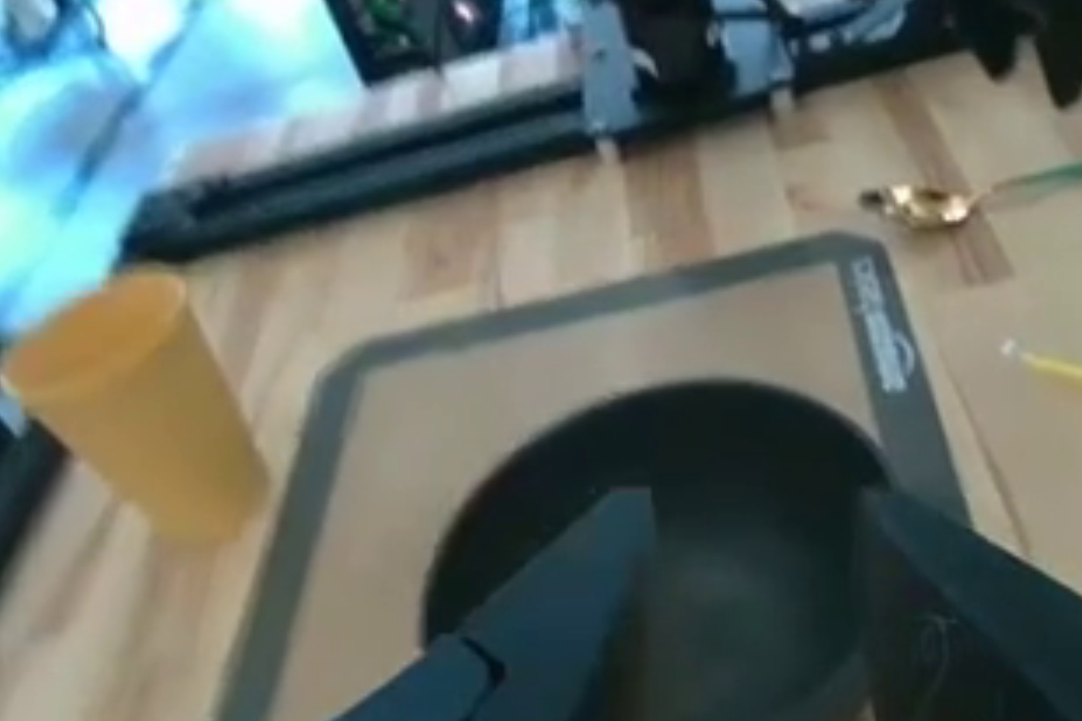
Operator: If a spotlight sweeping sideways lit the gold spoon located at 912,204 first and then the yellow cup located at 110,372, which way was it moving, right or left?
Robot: left
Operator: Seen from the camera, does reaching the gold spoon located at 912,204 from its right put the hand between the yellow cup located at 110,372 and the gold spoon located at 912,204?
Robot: no
